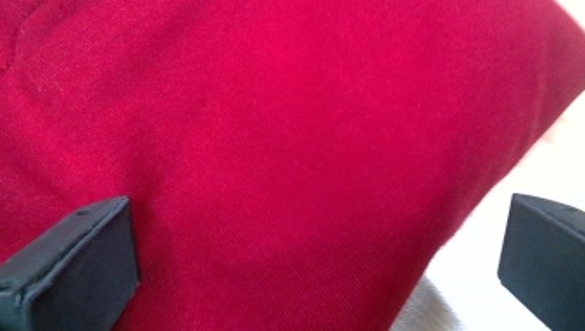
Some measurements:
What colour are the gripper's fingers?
The gripper's fingers are dark grey, close to black.
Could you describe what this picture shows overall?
A close-up of red fabric fills most of the view, with soft folds and a fine weave. Two dark gripper fingers reach in from the lower left and the right. Behind the fabric, on the right, is a bright, whitish background.
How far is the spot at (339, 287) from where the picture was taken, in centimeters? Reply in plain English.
9.4 cm from the camera.
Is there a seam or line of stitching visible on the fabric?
Yes, near the top left corner.
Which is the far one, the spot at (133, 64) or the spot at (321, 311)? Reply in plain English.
Looks like the spot at (133, 64).
